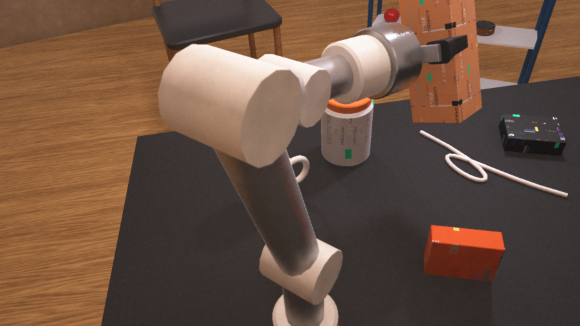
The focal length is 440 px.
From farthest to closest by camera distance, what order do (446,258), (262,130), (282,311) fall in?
(446,258) → (282,311) → (262,130)

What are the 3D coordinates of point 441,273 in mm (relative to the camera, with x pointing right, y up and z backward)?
(201, -148, -582)

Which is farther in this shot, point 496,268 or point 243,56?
point 496,268

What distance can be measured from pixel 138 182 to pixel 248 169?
0.534 meters

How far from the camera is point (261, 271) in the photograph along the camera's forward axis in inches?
17.80

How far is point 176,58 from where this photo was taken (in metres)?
0.258

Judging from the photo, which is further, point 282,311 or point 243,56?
point 282,311

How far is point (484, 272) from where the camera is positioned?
0.563 meters

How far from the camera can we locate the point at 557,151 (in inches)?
29.19

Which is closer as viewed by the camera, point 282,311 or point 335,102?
point 282,311

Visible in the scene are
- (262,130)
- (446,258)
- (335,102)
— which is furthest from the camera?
(335,102)

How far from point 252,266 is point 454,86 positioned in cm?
36.0

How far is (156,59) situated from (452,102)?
85.17 inches

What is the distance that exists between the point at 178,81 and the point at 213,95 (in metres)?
0.027

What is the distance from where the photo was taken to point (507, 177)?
2.337ft

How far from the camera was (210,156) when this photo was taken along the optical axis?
2.633ft

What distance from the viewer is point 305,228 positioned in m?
0.370

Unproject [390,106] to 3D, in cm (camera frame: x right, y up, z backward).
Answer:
(20.3, 11.5, -88.8)

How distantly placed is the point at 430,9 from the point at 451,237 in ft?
0.932

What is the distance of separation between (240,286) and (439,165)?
0.392 m

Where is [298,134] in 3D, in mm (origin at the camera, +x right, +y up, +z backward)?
(15, 54, -836)

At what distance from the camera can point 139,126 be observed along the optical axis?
195.8cm

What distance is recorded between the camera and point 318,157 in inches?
30.81
